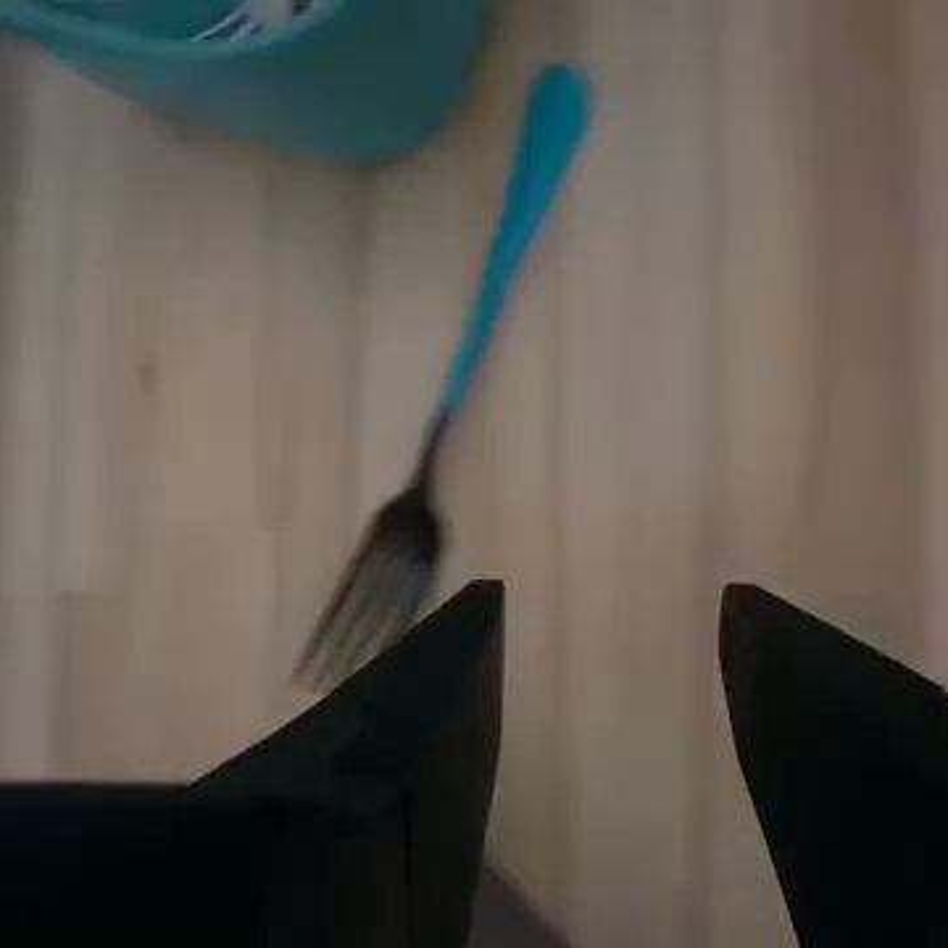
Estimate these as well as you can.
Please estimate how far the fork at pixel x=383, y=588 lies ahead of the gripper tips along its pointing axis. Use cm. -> 10.0 centimetres
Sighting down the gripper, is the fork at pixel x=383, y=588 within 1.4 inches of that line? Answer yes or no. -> no
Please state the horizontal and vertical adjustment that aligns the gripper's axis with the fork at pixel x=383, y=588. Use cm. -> left by 5.4 centimetres, then down by 4.5 centimetres
